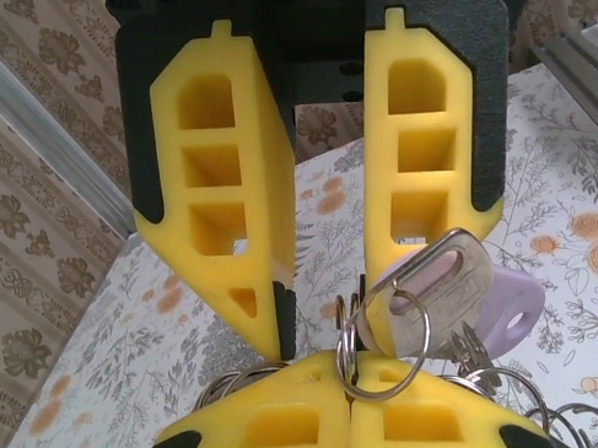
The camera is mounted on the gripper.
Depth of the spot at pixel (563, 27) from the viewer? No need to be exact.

24 inches

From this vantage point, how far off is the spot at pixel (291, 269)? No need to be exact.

4 inches

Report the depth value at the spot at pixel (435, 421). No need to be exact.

3 inches

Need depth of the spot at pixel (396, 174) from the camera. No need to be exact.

3 inches

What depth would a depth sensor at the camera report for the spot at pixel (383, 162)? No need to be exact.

3 inches

